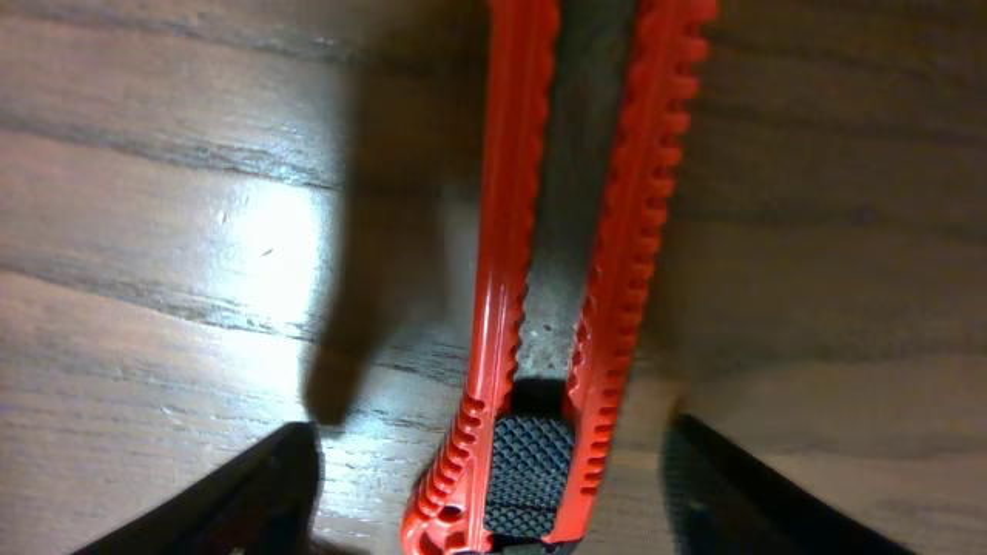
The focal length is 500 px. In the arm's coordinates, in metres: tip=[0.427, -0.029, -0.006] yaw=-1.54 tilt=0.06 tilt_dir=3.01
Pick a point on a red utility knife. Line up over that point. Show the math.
Red utility knife: at (505, 494)
Going straight down, the gripper lands at: (487, 459)
Gap right in the image ≈ 0.003 m
Gap up in the image ≈ -0.003 m
Image right, in the arm's axes = (cos(yaw), sin(yaw)) = (cos(-1.54), sin(-1.54)) = (0.031, -1.000)
Image up, in the arm's axes = (-sin(yaw), cos(yaw)) = (1.000, 0.031)
Move = gap right * image right + gap up * image up = 0.003 * (0.031, -1.000) + (-0.003) * (1.000, 0.031) = (-0.003, -0.003) m
Target = tip + move = (0.427, -0.029) + (-0.003, -0.003) = (0.424, -0.032) m
Distance to move = sqrt((-0.003)^2 + (-0.003)^2) = 0.004 m
Lined up before the move (within 0.02 m)? 0.004 < 0.02, so yes
